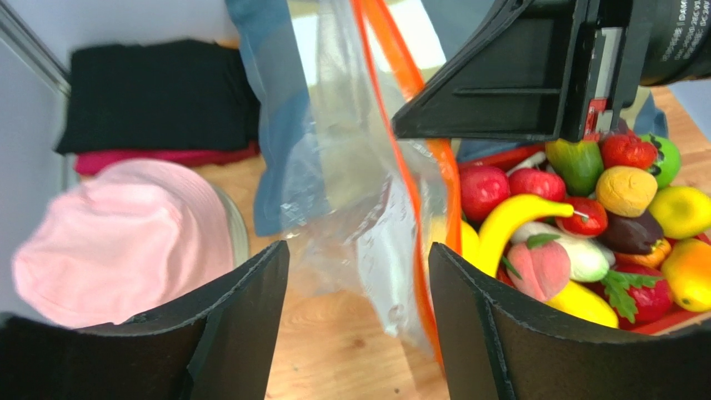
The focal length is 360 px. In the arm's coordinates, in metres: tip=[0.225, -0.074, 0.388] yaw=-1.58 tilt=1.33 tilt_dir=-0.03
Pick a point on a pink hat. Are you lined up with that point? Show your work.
Pink hat: at (129, 245)
Going straight down, the gripper lands at: (340, 340)
Gap right in the image ≈ -0.224 m
Gap up in the image ≈ 0.075 m
Image right, in the arm's axes = (cos(yaw), sin(yaw)) = (cos(-1.58), sin(-1.58)) = (-0.009, -1.000)
Image up, in the arm's axes = (-sin(yaw), cos(yaw)) = (1.000, -0.009)
Move = gap right × image right + gap up × image up = -0.224 × (-0.009, -1.000) + 0.075 × (1.000, -0.009) = (0.077, 0.223) m
New position = tip + move = (0.225, -0.074) + (0.077, 0.223) = (0.302, 0.149) m
Length of the move = √(0.077² + 0.223²) = 0.236 m
Lined up (within 0.02 m)? 0.236 ≥ 0.02, so no
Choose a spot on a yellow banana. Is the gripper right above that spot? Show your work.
Yellow banana: at (522, 209)
Going straight down, the gripper lands at: (340, 340)
Gap right in the image ≈ 0.216 m
Gap up in the image ≈ 0.141 m
Image right, in the arm's axes = (cos(yaw), sin(yaw)) = (cos(-1.58), sin(-1.58)) = (-0.009, -1.000)
Image up, in the arm's axes = (-sin(yaw), cos(yaw)) = (1.000, -0.009)
Move = gap right × image right + gap up × image up = 0.216 × (-0.009, -1.000) + 0.141 × (1.000, -0.009) = (0.139, -0.217) m
New position = tip + move = (0.225, -0.074) + (0.139, -0.217) = (0.364, -0.291) m
Length of the move = √(0.139² + (-0.217)²) = 0.258 m
Lined up (within 0.02 m)? 0.258 ≥ 0.02, so no
